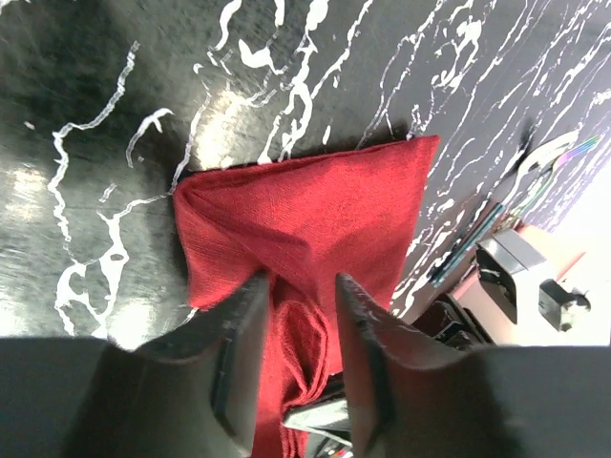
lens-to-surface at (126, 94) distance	13.3 cm
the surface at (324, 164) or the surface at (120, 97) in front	The surface at (120, 97)
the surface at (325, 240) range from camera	23.7 cm
